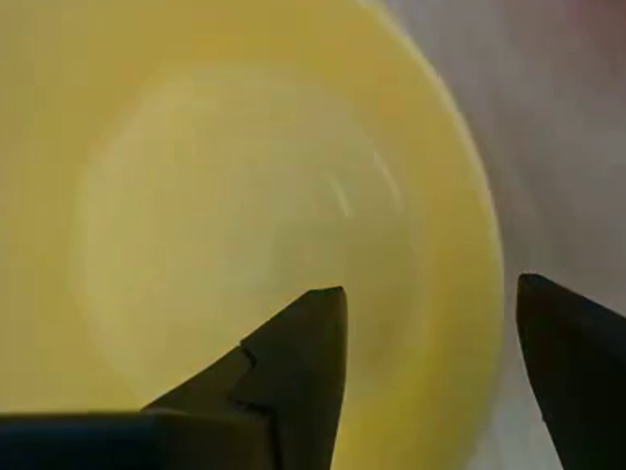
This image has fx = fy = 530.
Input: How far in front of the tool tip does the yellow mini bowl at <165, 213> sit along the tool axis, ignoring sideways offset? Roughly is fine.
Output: Approximately 23 millimeters
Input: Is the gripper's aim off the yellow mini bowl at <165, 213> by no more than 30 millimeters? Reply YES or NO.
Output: NO
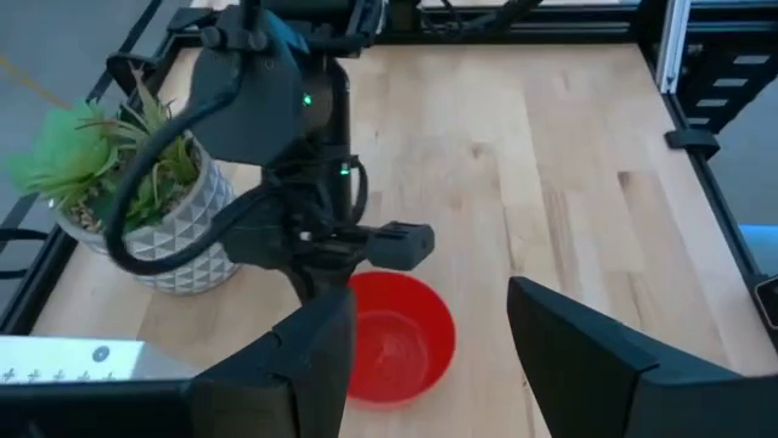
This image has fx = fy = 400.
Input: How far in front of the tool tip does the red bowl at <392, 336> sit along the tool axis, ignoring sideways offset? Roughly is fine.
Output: Approximately 215 millimeters
